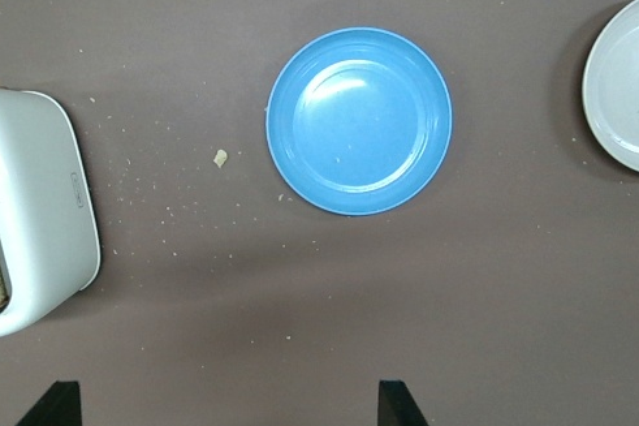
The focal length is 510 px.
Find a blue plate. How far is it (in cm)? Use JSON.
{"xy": [358, 127], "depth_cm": 55.4}
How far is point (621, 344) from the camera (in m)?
0.588
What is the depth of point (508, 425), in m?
0.606
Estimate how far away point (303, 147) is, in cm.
55.8
